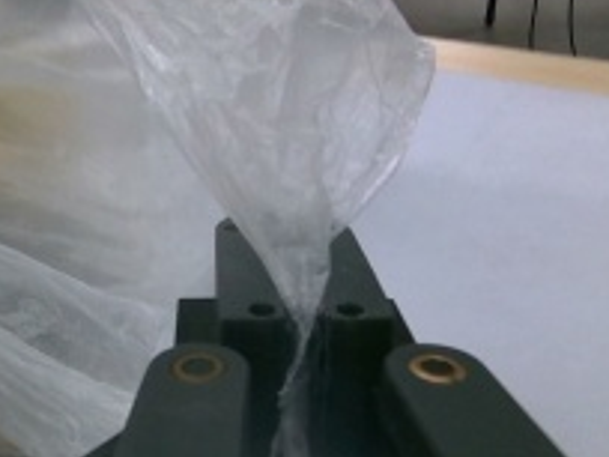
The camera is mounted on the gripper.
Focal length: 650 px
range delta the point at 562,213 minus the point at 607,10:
-121.0cm
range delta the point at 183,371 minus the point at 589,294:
-20.5cm
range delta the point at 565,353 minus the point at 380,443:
18.0cm
